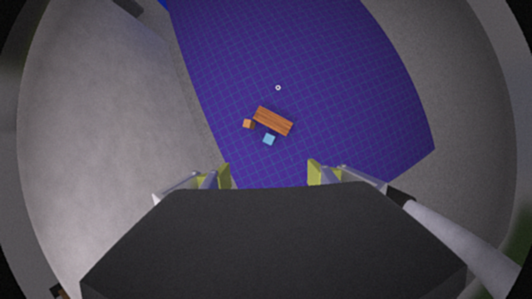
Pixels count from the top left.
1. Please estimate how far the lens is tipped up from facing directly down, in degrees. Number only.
6
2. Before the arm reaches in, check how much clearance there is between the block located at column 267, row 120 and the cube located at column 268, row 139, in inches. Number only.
0.6
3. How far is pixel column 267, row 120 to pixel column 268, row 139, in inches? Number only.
2.2
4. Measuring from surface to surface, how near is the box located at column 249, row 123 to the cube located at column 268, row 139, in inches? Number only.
1.6
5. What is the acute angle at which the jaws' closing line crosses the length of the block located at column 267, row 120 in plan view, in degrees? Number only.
31
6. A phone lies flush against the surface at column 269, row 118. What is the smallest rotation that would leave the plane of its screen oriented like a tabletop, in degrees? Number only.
0
